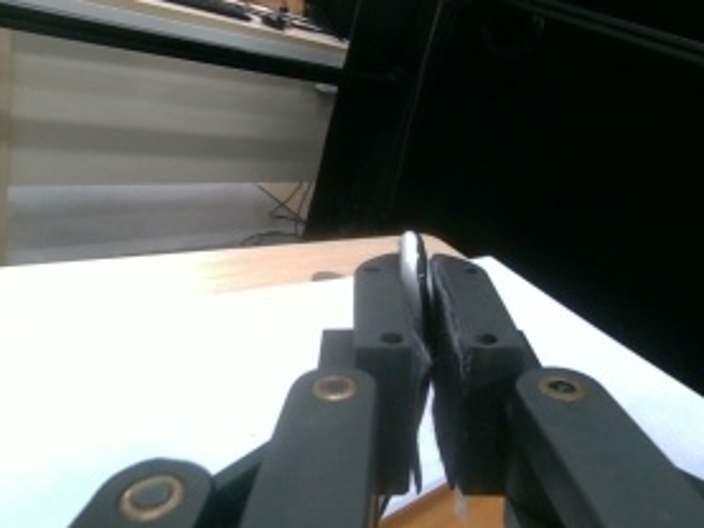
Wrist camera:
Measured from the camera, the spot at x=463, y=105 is 59.3 inches away.
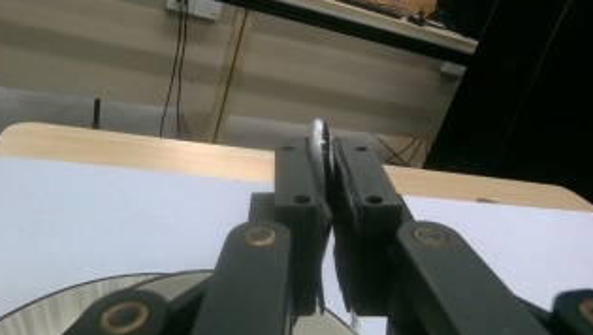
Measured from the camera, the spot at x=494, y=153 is 58.2 inches away.
